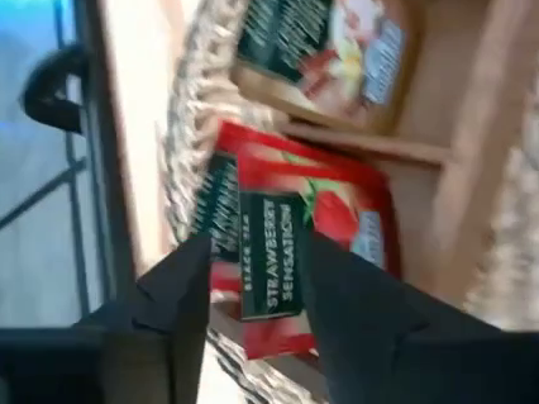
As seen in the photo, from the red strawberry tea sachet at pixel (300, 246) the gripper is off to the left.
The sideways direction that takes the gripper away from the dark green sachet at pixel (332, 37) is left.
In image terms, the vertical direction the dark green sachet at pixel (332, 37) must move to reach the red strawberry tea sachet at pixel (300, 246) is down.
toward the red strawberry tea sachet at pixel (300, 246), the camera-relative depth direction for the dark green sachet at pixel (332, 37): closer
